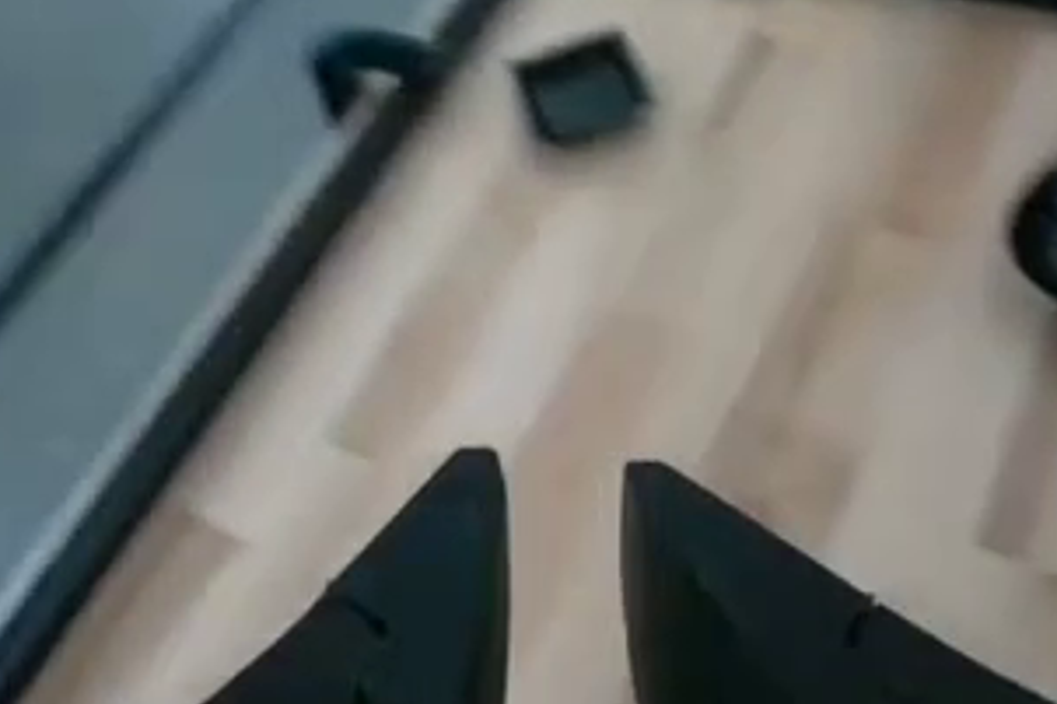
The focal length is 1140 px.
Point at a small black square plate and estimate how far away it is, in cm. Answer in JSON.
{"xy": [586, 92], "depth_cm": 57.5}
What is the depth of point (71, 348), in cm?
176.9
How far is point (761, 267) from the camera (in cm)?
50.3
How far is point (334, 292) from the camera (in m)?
0.553
